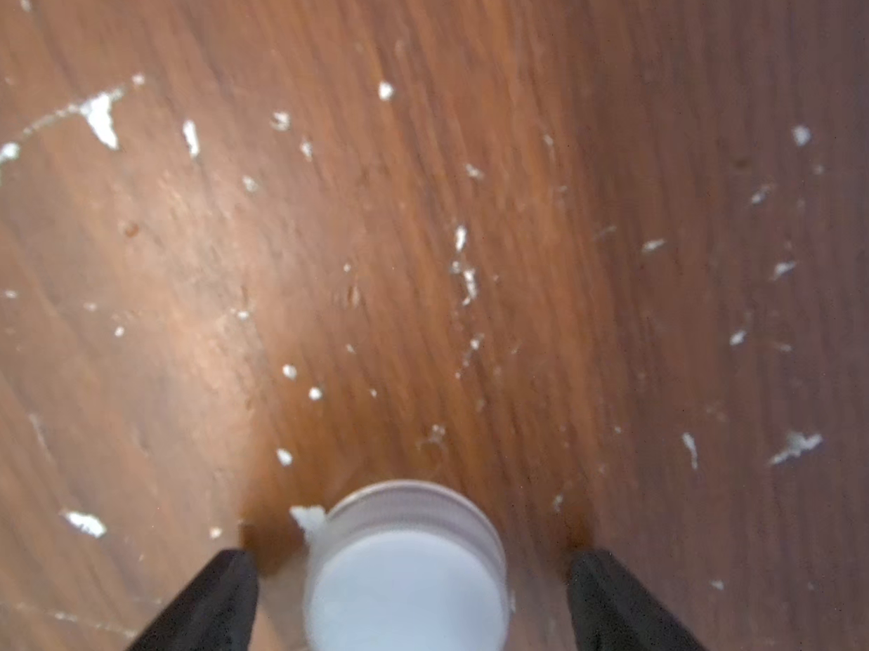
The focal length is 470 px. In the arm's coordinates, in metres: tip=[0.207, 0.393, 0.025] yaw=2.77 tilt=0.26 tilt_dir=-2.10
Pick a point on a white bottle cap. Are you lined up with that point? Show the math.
White bottle cap: pixel (404, 592)
Where the gripper would land: (395, 575)
Error right in the picture ≈ 0.001 m
Error up in the picture ≈ 0.004 m
Picture right, in the arm's axes = (cos(yaw), sin(yaw)) = (cos(2.77), sin(2.77)) = (-0.932, 0.363)
Picture up, in the arm's axes = (-sin(yaw), cos(yaw)) = (-0.363, -0.932)
Move = error right × picture right + error up × picture up = 0.001 × (-0.932, 0.363) + 0.004 × (-0.363, -0.932) = (-0.002, -0.003) m
New position = tip + move = (0.207, 0.393) + (-0.002, -0.003) = (0.205, 0.390) m
Distance to move = √((-0.002)² + (-0.003)²) = 0.004 m
Lined up (within 0.02 m)? 0.004 < 0.02, so yes
